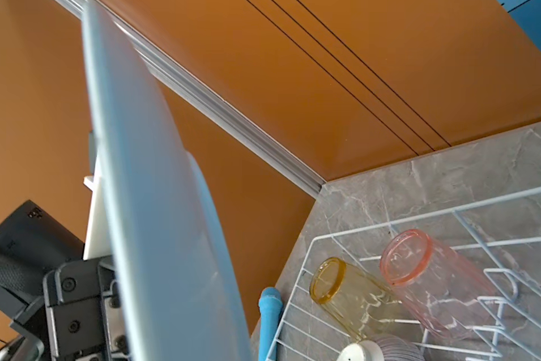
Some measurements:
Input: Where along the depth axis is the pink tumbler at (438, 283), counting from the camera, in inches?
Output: Roughly 14.6 inches.
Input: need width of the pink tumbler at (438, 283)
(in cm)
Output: My estimate is 7.3 centimeters.
